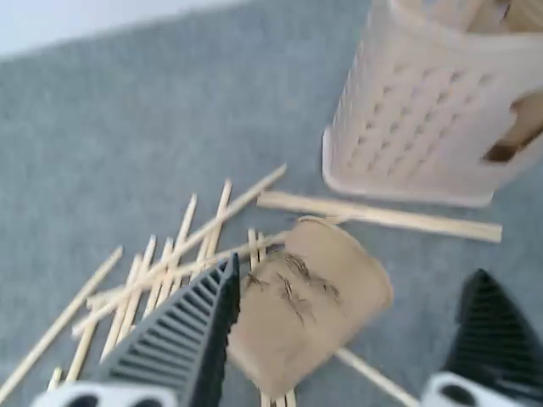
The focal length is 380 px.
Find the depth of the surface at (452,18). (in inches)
7.1 inches
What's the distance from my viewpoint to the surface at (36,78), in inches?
9.8 inches
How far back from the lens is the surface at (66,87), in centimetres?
25.1 centimetres
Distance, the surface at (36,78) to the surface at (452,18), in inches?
9.6 inches
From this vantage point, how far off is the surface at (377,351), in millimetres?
239 millimetres
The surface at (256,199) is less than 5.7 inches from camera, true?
no
